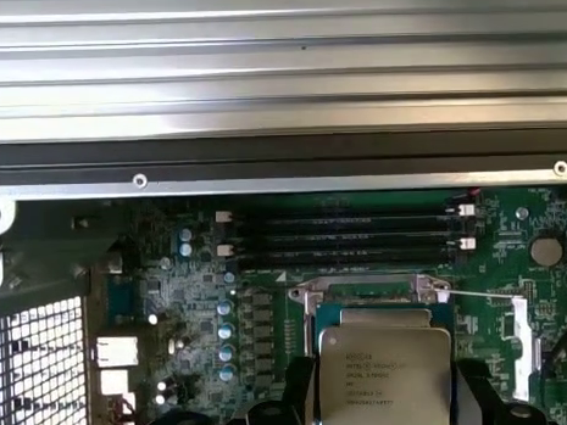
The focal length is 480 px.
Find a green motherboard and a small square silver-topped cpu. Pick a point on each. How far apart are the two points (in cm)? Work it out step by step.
Green motherboard: pixel (218, 264), depth ≈ 30.8 cm
Small square silver-topped cpu: pixel (385, 386), depth ≈ 13.9 cm
Difference across the image ≈ 9.8 cm
Depth difference = 30.8 - 13.9 = 16.9 cm
Total distance = √(difference across the image² + depth difference²) = √(9.8² + 16.9²) = 19.5 cm
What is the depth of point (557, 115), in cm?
33.2
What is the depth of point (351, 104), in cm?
33.2
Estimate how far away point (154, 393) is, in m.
0.31
